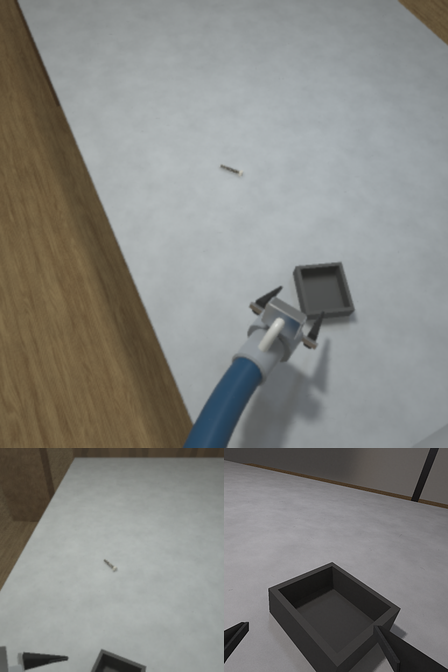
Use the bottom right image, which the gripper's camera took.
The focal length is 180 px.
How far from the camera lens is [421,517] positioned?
0.586 meters

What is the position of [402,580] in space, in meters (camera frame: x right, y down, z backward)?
(0.098, 0.030, -0.281)

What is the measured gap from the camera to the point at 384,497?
0.763 meters

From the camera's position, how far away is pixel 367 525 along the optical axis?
18.05 inches

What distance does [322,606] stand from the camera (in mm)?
206

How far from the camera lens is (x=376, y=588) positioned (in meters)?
0.255

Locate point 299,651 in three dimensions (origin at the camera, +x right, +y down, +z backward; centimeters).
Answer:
(-3.3, 8.1, -16.1)

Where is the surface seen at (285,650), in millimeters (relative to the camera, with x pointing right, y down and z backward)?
(-45, 80, -159)

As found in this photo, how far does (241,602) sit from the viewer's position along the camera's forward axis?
19.3 cm

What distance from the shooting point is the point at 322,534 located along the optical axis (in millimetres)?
377

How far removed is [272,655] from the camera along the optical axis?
6.01 inches

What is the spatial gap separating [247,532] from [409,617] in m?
0.298

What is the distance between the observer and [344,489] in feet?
2.625
